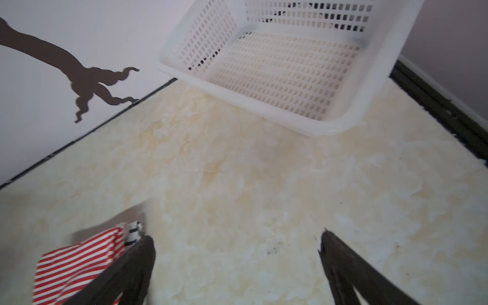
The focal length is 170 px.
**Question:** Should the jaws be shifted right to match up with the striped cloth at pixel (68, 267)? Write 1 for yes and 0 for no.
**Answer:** 0

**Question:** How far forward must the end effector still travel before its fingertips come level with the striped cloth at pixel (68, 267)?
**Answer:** About 113 mm.

